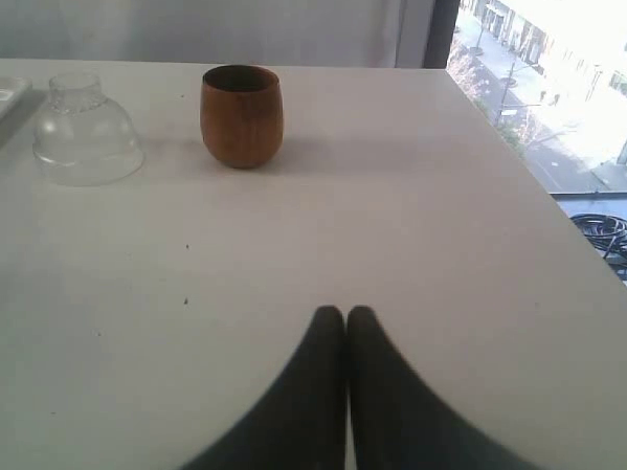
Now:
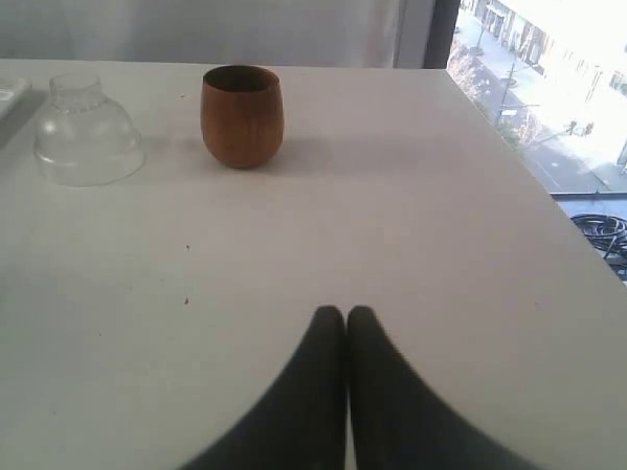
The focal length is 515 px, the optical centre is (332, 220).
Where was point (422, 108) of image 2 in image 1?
[422, 108]
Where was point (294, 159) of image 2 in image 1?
[294, 159]
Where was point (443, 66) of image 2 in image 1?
[443, 66]
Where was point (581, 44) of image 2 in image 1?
[581, 44]
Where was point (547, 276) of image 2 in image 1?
[548, 277]
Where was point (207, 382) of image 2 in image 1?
[207, 383]
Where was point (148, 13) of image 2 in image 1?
[147, 12]
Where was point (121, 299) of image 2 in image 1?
[121, 300]
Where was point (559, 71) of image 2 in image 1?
[559, 71]
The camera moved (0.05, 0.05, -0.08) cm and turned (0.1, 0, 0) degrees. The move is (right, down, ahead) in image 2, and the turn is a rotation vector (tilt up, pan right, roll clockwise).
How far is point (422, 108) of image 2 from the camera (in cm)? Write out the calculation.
Same point in image 1: (422, 108)
Lens distortion: small
With the camera's turn undone = (422, 108) rotated by (-0.1, 0, 0) degrees = (422, 109)
Parallax in y = 109 − 108 = 1 px, too small to triangulate
Depth by eye ≈ 66.2 cm
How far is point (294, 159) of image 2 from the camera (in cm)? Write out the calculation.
Same point in image 1: (294, 159)
Lens distortion: small
With the camera's turn undone = (294, 159) rotated by (-0.1, 0, 0) degrees = (294, 160)
Parallax in y = 160 − 159 = 1 px, too small to triangulate
Depth by eye ≈ 52.0 cm
